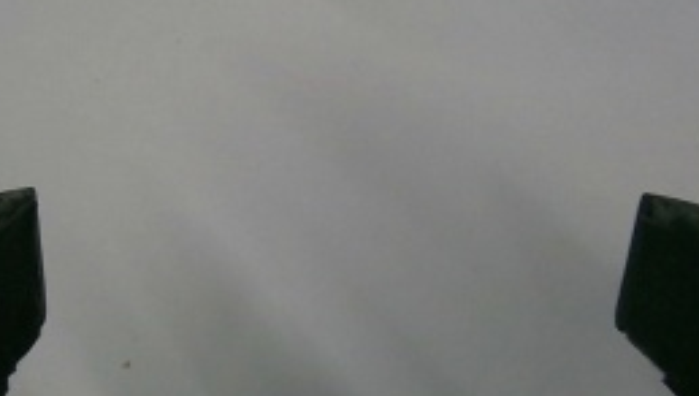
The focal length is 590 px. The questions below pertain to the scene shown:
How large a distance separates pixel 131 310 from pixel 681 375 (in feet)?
0.404

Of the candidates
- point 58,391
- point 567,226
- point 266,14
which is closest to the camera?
point 58,391

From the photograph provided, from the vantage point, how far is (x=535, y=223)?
6.51 inches

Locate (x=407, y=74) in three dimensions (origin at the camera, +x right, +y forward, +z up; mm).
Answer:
(18, 194, 40)

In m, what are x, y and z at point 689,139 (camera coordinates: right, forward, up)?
(0.094, 0.177, 0.017)

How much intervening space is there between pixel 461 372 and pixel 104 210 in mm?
109

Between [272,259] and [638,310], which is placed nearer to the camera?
[638,310]

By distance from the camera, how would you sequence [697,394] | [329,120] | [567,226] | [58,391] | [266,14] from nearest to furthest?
[697,394] < [58,391] < [567,226] < [329,120] < [266,14]

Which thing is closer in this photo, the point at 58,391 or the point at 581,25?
the point at 58,391

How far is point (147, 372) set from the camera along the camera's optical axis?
0.146 metres

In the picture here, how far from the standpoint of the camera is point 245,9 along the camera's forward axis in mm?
212

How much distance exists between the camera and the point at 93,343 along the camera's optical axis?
0.150 meters

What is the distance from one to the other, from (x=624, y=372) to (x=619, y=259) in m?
0.029

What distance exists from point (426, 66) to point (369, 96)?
0.022 meters

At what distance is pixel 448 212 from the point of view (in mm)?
167

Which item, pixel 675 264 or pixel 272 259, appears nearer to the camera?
pixel 675 264

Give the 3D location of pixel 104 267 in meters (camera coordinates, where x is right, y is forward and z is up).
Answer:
(-0.070, 0.161, -0.020)

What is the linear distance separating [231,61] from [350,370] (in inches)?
4.39

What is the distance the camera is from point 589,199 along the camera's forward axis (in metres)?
0.168

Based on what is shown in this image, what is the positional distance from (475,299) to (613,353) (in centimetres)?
3.2

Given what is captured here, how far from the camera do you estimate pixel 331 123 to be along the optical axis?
0.605 feet

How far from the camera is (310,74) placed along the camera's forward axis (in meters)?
0.195

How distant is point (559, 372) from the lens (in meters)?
0.145
